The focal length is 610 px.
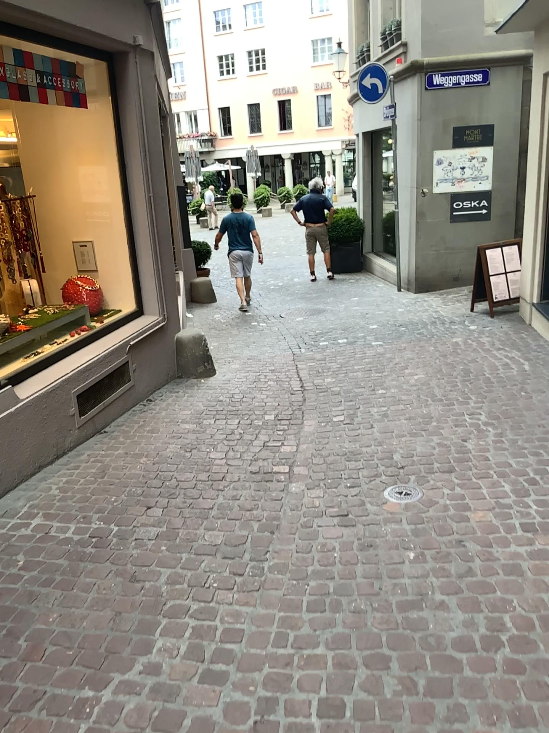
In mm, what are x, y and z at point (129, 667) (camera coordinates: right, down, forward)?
(-509, 1085, 2148)

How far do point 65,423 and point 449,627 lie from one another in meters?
2.68

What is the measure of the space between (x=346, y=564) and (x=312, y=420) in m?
1.86

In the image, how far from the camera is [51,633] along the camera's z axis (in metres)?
2.34

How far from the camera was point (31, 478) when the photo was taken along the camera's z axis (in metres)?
3.61

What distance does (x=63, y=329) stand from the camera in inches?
181

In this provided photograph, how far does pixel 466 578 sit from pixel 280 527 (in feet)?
3.06

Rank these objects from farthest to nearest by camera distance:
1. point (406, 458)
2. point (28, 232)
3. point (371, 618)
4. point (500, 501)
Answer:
point (28, 232) → point (406, 458) → point (500, 501) → point (371, 618)

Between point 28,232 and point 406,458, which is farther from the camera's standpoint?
point 28,232

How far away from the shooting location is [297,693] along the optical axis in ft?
6.61

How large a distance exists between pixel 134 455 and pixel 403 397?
2.11 meters

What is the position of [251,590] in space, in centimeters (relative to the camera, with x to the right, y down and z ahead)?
(-9, 97, 256)

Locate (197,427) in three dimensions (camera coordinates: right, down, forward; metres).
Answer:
(-0.56, 0.50, 4.48)

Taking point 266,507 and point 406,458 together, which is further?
point 406,458

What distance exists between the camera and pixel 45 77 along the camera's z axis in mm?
3932

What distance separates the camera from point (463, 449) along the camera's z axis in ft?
12.5

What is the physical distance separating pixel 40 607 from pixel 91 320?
2790mm

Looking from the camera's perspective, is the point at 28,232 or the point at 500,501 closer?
the point at 500,501

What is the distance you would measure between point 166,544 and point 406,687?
1.33m

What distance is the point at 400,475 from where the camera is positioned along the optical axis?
354 centimetres

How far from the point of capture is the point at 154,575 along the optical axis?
8.76ft

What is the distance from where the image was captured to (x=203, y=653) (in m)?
2.21

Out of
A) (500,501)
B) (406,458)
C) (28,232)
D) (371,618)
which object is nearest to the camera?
(371,618)
